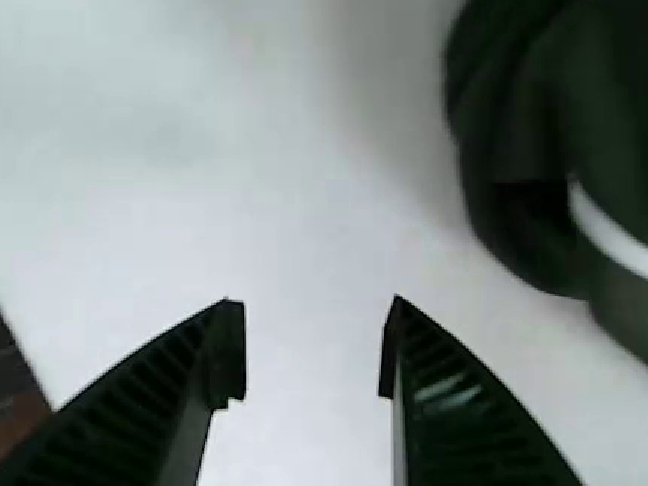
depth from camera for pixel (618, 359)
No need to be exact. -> 18 centimetres
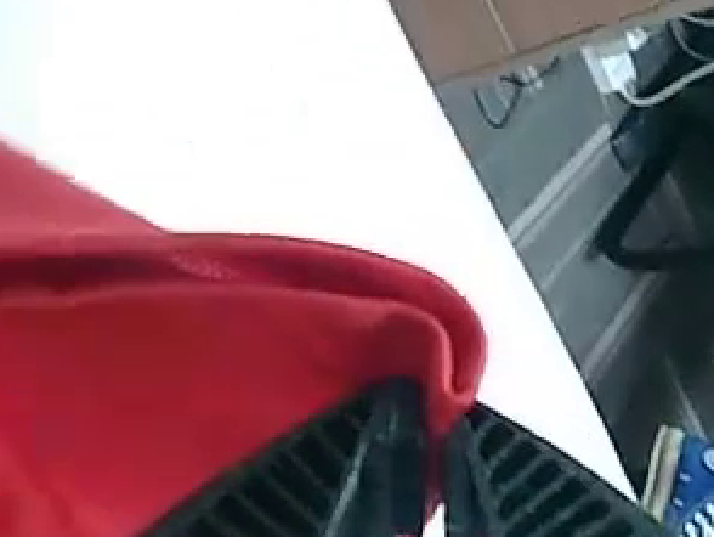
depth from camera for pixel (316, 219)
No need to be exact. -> 25 centimetres
